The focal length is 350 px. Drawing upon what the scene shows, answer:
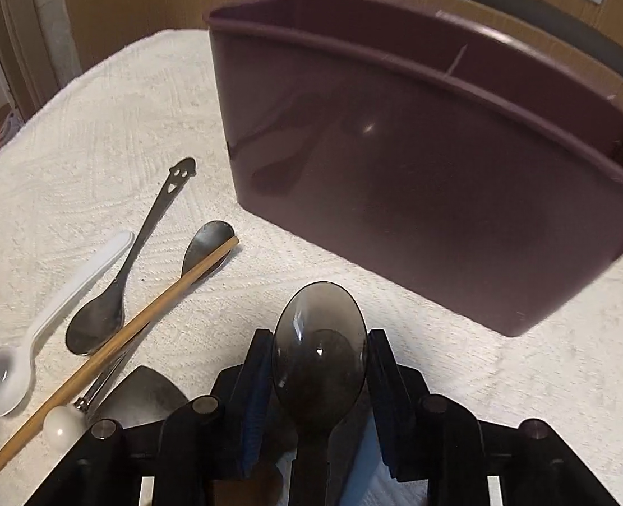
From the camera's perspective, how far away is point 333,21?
5.70 inches

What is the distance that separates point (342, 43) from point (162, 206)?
13.9 centimetres

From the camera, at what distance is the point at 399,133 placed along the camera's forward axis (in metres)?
0.100

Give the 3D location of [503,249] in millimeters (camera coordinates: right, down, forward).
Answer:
(69, -1, 111)

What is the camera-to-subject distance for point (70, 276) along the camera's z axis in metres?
0.154

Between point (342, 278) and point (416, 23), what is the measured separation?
129mm

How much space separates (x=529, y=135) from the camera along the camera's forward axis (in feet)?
0.251

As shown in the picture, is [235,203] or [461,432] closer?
[461,432]

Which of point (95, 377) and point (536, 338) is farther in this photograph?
point (536, 338)

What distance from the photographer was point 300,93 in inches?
4.26

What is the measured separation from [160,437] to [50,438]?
0.099 m

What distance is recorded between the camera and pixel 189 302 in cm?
15.2

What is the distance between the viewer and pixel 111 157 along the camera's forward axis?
208 millimetres

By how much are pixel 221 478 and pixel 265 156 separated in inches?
4.78

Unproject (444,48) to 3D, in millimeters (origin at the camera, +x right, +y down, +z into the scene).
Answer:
(61, -95, 132)

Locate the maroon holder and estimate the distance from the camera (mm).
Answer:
(434, 184), 108 mm

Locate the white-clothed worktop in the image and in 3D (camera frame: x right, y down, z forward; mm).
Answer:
(518, 374), at (99, 58, 136)

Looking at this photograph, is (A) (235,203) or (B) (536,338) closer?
(B) (536,338)

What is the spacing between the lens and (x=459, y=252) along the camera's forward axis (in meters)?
0.124
